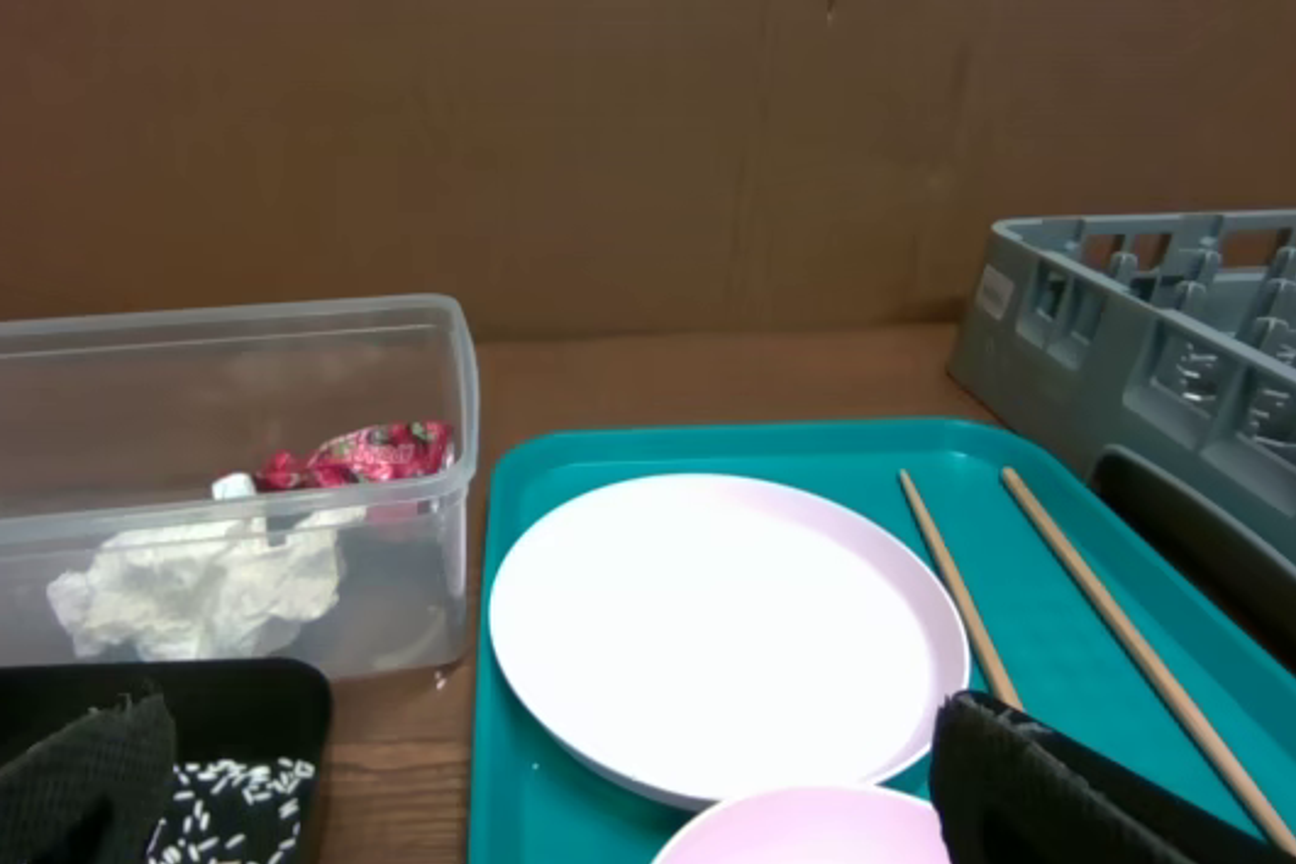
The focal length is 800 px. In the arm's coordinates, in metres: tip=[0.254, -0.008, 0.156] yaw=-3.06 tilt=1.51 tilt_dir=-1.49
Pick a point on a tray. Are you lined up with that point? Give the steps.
Tray: at (562, 826)
Where the gripper would land if it went straight down: below the image
Error right in the image: about 0.002 m
Error up in the image: about 0.100 m
Image right, in the arm's axes = (cos(yaw), sin(yaw)) = (cos(-3.06), sin(-3.06)) = (-0.997, -0.082)
Image up, in the arm's axes = (-sin(yaw), cos(yaw)) = (0.082, -0.997)
Move = error right * image right + error up * image up = 0.002 * (-0.997, -0.082) + 0.100 * (0.082, -0.997) = (0.006, -0.100) m
New position = tip + move = (0.254, -0.008) + (0.006, -0.100) = (0.260, -0.108) m
Length of the move = sqrt(0.006^2 + (-0.100)^2) = 0.100 m
Lined up (within 0.02 m)? 0.100 >= 0.02, so no
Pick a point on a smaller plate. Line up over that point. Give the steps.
Smaller plate: at (806, 831)
Where the gripper would land if it went straight down: below the image
Error right in the image: about 0.070 m
Error up in the image: about 0.071 m
Image right, in the arm's axes = (cos(yaw), sin(yaw)) = (cos(-3.06), sin(-3.06)) = (-0.997, -0.082)
Image up, in the arm's axes = (-sin(yaw), cos(yaw)) = (0.082, -0.997)
Move = error right * image right + error up * image up = 0.070 * (-0.997, -0.082) + 0.071 * (0.082, -0.997) = (-0.064, -0.077) m
New position = tip + move = (0.254, -0.008) + (-0.064, -0.077) = (0.190, -0.085) m
Length of the move = sqrt((-0.064)^2 + (-0.077)^2) = 0.100 m
Lined up already (within 0.02 m)? 0.100 >= 0.02, so no
